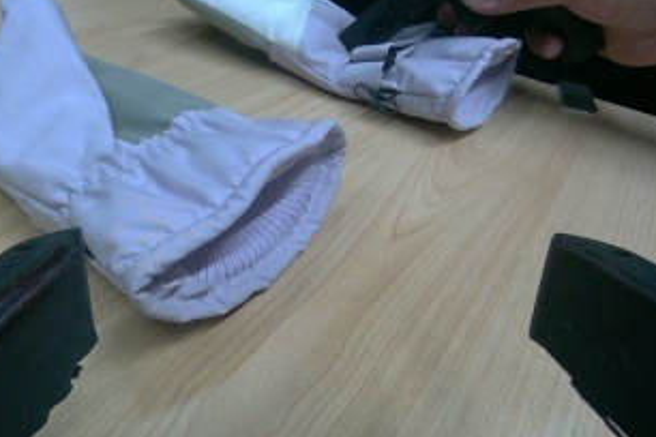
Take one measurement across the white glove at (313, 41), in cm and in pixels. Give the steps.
Actual size ~ 21.3 cm
Endpoints: (198, 13), (506, 89)
Size in pixels = sqrt((506 - 198)**2 + (89 - 13)**2) = 317 px
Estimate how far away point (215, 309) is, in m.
0.152
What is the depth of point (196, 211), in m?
0.151
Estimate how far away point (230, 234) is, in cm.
16.1
